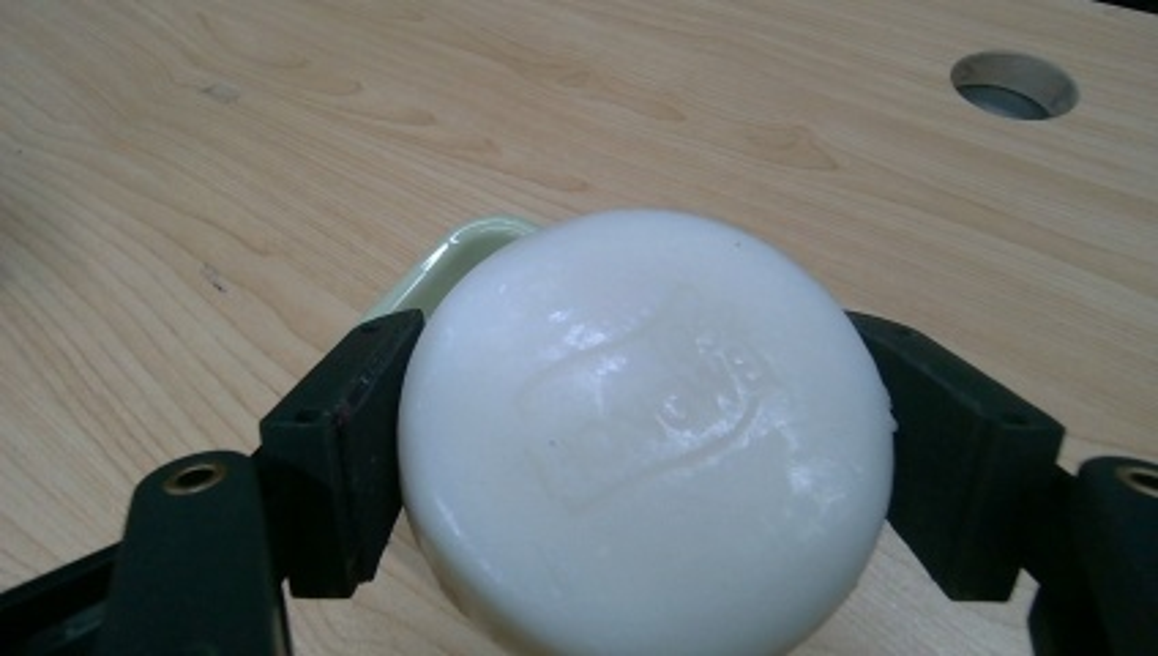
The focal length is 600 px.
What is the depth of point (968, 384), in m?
0.073
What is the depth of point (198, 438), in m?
0.188
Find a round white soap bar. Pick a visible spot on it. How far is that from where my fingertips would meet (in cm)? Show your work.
Where the fingertips would meet: at (625, 362), depth ≈ 11.2 cm
Round white soap bar: at (645, 425), depth ≈ 6.8 cm
Forward = object depth − fingertip depth = 6.8 − 11.2 = -4.4 cm
Right of the fingertips ≈ -0.1 cm
Down from the fingertips ≈ 0.5 cm
Total distance = √(forward² + right² + down²) = √((-4.4)² + (-0.1)² + 0.5²) = 4.4 cm
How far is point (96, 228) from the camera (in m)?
0.248
